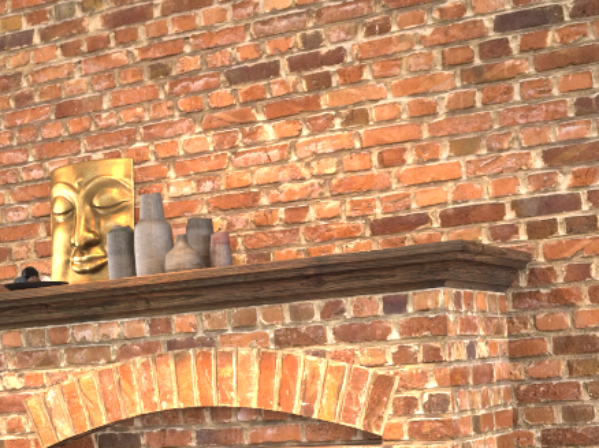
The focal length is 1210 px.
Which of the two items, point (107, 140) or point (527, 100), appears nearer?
point (527, 100)

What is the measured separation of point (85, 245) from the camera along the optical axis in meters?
4.79

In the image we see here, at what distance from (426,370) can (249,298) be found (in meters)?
0.64

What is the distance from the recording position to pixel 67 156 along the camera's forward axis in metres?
5.00

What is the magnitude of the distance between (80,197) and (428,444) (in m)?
1.92

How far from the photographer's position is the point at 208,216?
4655 millimetres

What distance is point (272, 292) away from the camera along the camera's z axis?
384 cm

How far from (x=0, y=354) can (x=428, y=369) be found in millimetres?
1659

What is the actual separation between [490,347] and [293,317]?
2.12 feet

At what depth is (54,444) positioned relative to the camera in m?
4.26

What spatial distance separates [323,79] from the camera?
4463 mm

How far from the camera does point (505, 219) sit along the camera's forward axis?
4.09m

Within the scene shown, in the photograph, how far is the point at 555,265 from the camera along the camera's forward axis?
3.99m

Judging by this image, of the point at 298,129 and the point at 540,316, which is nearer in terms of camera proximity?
the point at 540,316

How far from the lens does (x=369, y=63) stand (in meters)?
4.38

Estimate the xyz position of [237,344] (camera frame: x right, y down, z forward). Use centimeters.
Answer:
(-20, 39, 392)

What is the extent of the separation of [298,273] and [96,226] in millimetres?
1339

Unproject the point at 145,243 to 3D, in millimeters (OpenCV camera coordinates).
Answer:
(-556, 76, 4473)

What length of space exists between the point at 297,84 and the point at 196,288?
961 millimetres

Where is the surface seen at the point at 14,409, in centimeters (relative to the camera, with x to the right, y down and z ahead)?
(-102, 66, 434)

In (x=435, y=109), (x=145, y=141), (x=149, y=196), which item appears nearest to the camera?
(x=435, y=109)

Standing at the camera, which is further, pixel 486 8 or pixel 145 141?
pixel 145 141

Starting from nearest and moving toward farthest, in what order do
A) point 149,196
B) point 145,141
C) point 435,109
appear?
point 435,109
point 149,196
point 145,141
